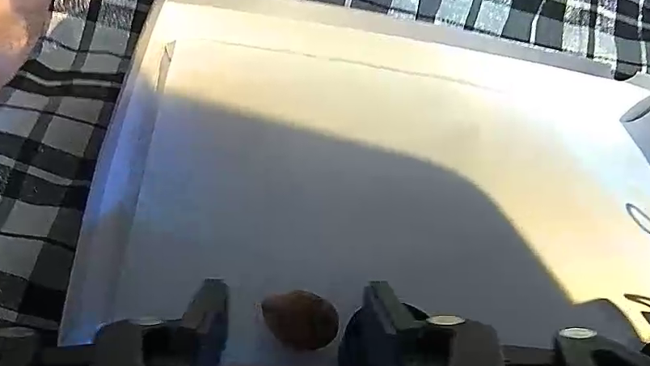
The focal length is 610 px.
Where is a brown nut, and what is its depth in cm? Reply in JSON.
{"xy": [301, 319], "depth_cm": 17.6}
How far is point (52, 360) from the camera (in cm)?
8.7
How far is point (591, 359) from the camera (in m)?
0.082
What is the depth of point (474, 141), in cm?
27.7
